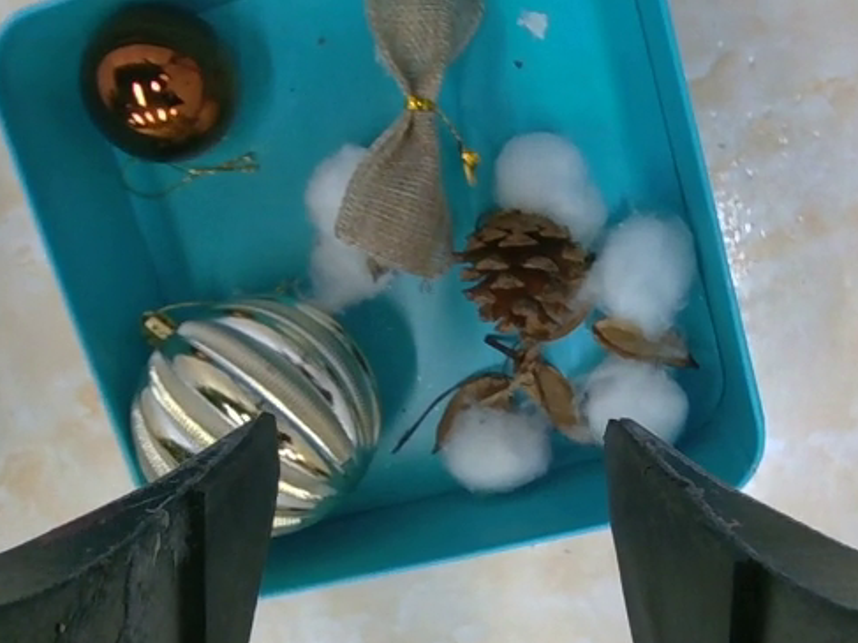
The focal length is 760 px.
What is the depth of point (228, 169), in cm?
26.5
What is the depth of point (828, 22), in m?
0.236
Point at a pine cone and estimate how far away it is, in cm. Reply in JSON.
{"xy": [524, 259], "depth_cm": 22.4}
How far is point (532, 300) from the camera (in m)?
0.228
